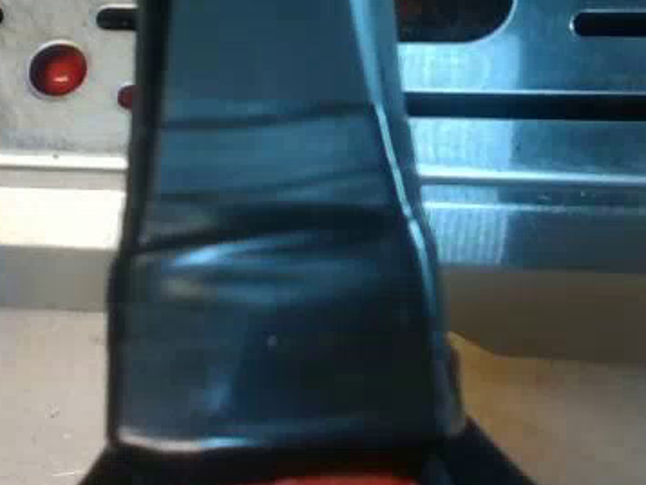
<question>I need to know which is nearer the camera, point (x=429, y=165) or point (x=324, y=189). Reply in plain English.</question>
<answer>For point (x=429, y=165) versus point (x=324, y=189), closer to the camera is point (x=324, y=189).</answer>
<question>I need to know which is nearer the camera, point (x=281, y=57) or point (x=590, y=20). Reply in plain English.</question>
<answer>For point (x=281, y=57) versus point (x=590, y=20), closer to the camera is point (x=281, y=57).</answer>
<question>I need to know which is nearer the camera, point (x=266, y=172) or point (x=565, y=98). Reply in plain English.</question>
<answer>For point (x=266, y=172) versus point (x=565, y=98), closer to the camera is point (x=266, y=172).</answer>
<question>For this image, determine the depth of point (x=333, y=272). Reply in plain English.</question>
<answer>In camera coordinates, point (x=333, y=272) has a depth of 3.3 inches.</answer>
